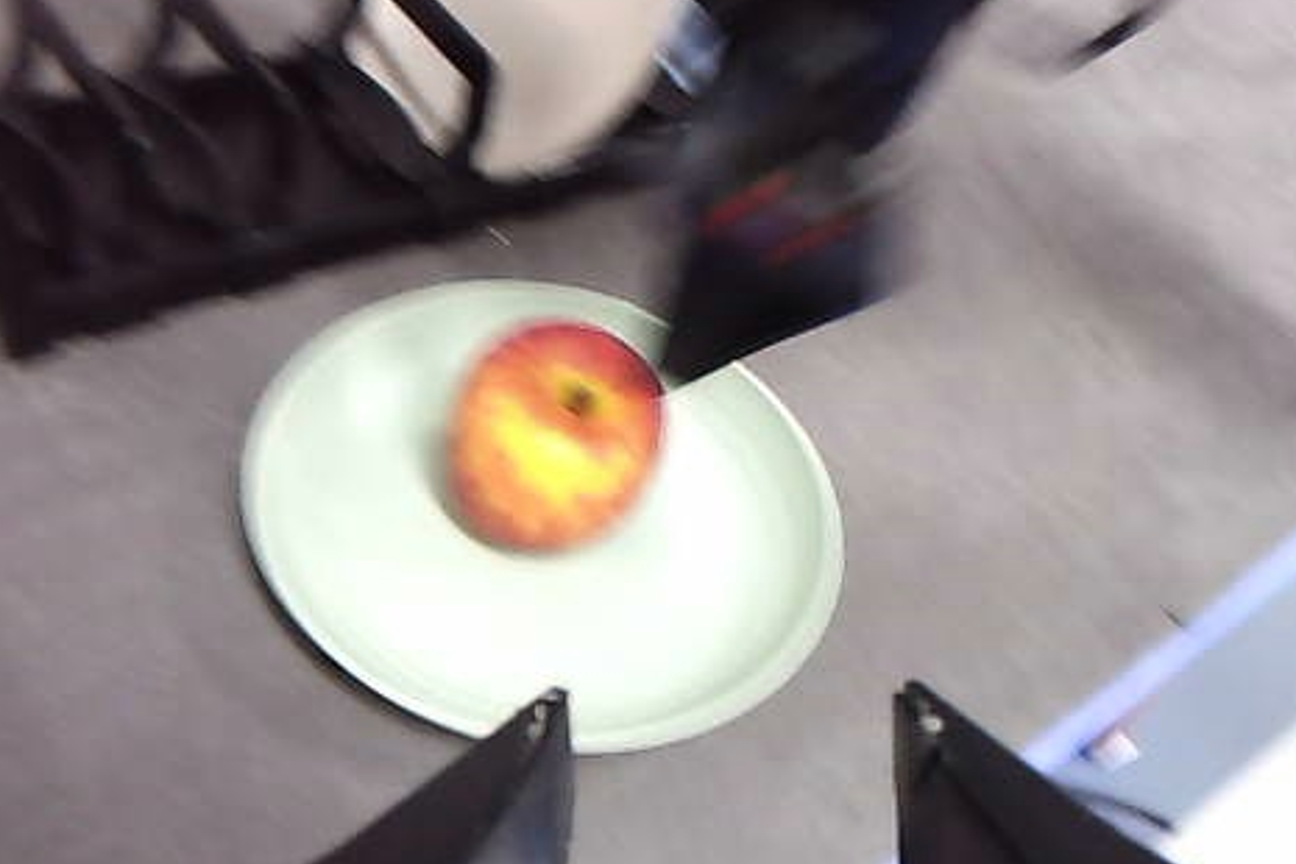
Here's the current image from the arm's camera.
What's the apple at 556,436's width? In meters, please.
Around 0.067 meters across.
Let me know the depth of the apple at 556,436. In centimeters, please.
It's roughly 39.6 centimeters from the lens.
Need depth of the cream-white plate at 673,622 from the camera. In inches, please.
About 17.1 inches from the camera.
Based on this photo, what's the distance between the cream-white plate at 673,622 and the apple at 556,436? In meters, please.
Somewhere around 0.082 meters.
